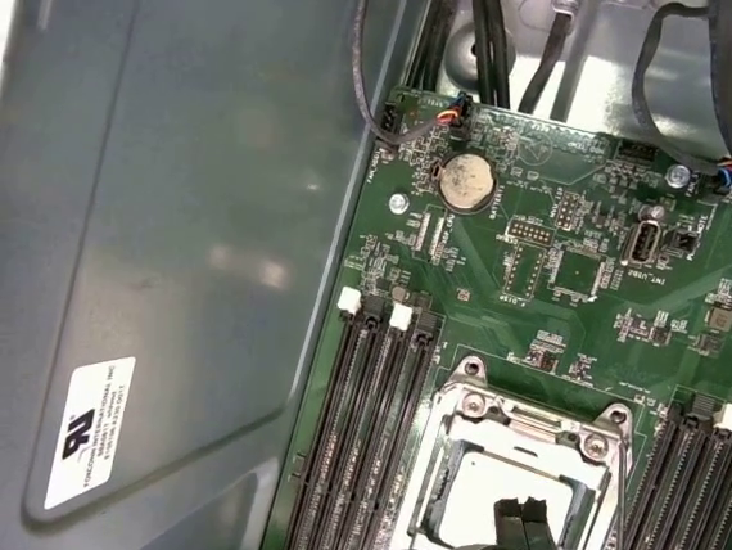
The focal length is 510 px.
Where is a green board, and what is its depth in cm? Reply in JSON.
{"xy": [578, 330], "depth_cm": 18.7}
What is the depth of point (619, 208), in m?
0.182
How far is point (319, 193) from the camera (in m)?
0.175
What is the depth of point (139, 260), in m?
0.103
